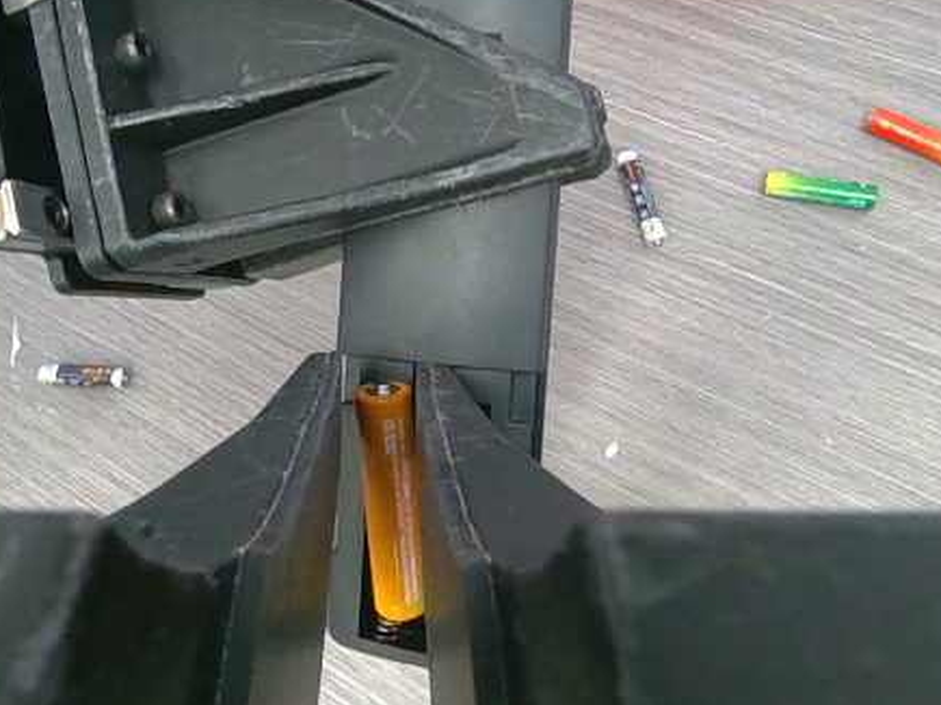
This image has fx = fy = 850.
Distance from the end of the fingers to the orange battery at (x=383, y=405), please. Distance from the claw tips to the orange battery at (x=383, y=405) is estimated at 0.9 cm.
